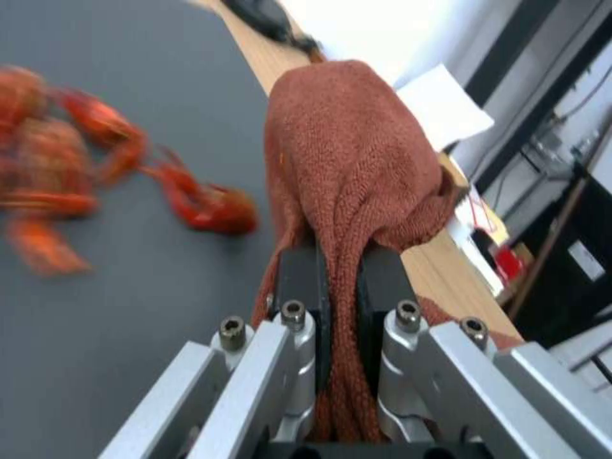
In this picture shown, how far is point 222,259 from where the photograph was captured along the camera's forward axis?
0.28 m

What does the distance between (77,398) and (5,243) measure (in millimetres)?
92

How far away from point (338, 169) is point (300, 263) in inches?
1.30

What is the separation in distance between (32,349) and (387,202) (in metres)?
0.20

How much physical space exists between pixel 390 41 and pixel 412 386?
2.481 ft

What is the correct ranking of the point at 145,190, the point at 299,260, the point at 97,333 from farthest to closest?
the point at 145,190 → the point at 97,333 → the point at 299,260

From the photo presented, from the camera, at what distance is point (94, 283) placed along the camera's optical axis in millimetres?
211

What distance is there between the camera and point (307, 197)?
0.12 m

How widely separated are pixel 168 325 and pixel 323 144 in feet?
0.53

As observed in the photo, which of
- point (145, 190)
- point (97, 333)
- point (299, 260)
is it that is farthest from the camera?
point (145, 190)

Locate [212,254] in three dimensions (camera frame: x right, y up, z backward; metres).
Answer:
(-0.084, -0.015, -0.279)

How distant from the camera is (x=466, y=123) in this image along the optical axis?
61.5 cm

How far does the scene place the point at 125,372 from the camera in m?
0.19

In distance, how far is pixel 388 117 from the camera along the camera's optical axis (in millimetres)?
143

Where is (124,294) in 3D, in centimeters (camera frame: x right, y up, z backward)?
(-12.8, -3.2, -21.8)

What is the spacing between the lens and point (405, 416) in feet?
0.30

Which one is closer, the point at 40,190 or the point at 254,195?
the point at 40,190

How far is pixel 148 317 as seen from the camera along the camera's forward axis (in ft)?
0.72

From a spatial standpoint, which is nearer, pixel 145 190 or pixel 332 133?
pixel 332 133

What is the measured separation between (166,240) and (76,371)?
10.0 cm

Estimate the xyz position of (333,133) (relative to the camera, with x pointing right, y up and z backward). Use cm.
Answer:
(1.1, 3.1, -13.0)

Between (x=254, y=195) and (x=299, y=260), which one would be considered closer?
(x=299, y=260)

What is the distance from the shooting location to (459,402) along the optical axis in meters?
0.07
